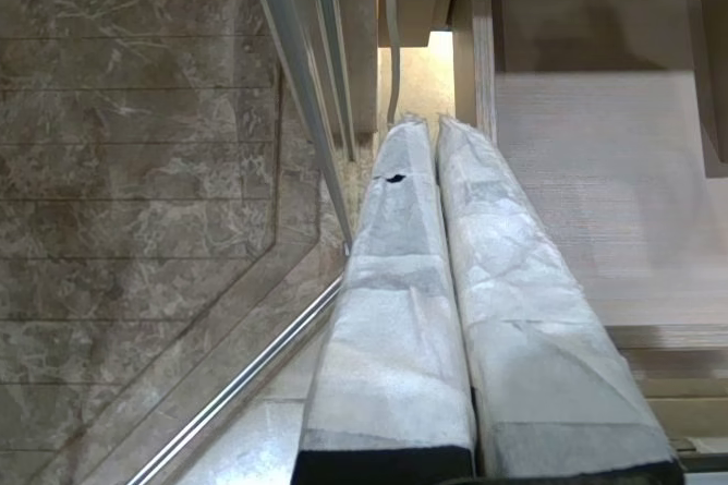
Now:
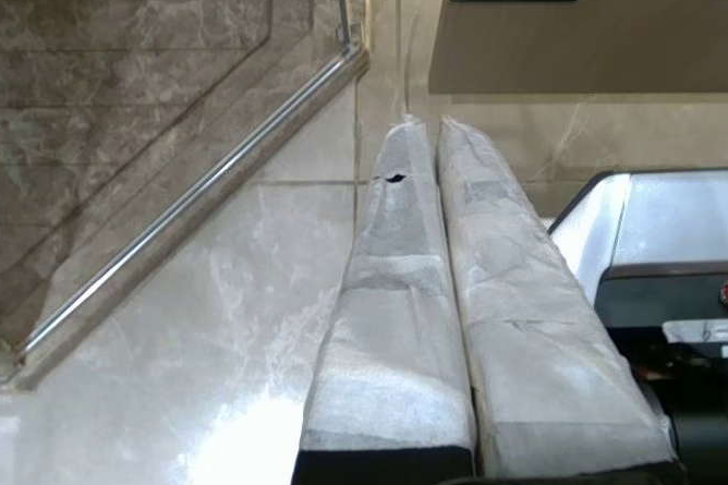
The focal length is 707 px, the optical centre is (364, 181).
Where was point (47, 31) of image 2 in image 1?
[48, 235]
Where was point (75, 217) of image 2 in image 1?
[79, 438]
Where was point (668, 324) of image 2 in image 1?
out of view
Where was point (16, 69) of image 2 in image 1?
[17, 277]
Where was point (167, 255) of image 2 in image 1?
[172, 480]
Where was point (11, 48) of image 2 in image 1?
[11, 254]
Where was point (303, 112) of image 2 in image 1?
[310, 328]
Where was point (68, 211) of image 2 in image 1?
[71, 434]
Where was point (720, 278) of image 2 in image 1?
out of view
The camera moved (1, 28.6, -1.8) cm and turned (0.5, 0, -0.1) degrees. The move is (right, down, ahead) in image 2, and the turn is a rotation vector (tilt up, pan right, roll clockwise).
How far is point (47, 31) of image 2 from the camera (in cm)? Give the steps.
In image 1: (48, 235)
Lens distortion: small
With the camera's turn undone = (48, 235) rotated by (-0.5, 0, 0.1) degrees = (48, 241)
Disparity in y = 241 - 31 = 210 px
Pixels from centre = 241 - 181 = 60 px
Depth = (focal length × move down - pixels from centre × move ahead) / disparity = (707 × 28.6 - 60 × (-1.8)) / 210 = (20220.2 - (-108)) / 210 = 20328.2 / 210 = 96.8 cm
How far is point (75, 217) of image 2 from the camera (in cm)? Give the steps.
In image 1: (79, 438)
Lens distortion: small
With the camera's turn undone = (79, 438) rotated by (-0.5, 0, 0.1) degrees = (78, 445)
Disparity in y = 445 - 217 = 228 px
Pixels from centre = 445 - 181 = 264 px
Depth = (focal length × move down - pixels from centre × move ahead) / disparity = (707 × 28.6 - 264 × (-1.8)) / 228 = (20220.2 - (-475.2)) / 228 = 20695.4 / 228 = 90.8 cm
